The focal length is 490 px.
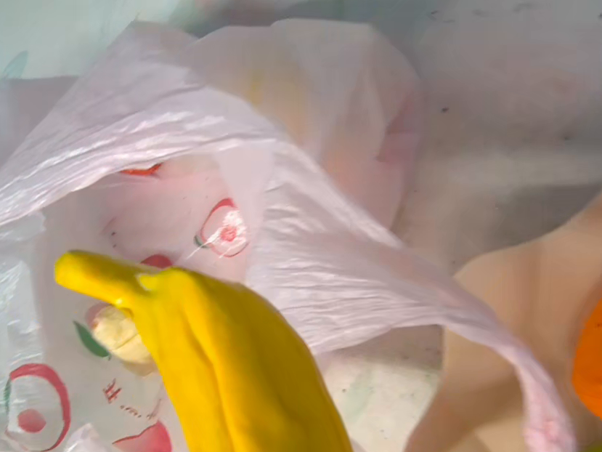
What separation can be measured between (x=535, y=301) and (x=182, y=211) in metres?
0.296

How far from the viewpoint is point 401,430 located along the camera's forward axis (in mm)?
311

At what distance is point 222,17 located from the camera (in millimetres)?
456

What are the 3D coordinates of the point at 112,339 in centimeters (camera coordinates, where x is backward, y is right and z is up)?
(-34.5, -13.7, -7.9)

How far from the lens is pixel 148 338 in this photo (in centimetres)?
10.1

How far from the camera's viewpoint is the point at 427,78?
0.351 metres

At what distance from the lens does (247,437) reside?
3.20 inches

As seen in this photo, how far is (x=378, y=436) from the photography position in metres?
0.317

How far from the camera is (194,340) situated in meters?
0.094

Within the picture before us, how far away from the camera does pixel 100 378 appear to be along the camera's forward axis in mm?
338

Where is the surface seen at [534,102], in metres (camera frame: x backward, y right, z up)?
(-0.314, 0.141, 0.068)

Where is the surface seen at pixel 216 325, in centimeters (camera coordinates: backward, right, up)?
(-9.3, -1.6, -1.9)

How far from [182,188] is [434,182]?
0.223m

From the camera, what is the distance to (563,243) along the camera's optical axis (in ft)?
0.799
